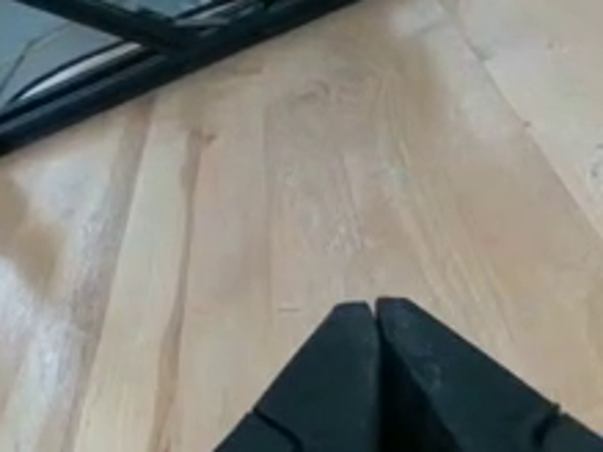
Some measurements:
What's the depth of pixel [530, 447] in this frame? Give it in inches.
around 2.7 in

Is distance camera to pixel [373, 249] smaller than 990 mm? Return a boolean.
true

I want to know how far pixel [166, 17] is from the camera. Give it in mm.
around 742 mm

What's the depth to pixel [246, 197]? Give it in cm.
around 51.4 cm

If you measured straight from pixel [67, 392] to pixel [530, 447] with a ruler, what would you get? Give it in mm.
around 382 mm

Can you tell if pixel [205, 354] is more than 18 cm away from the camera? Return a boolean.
true

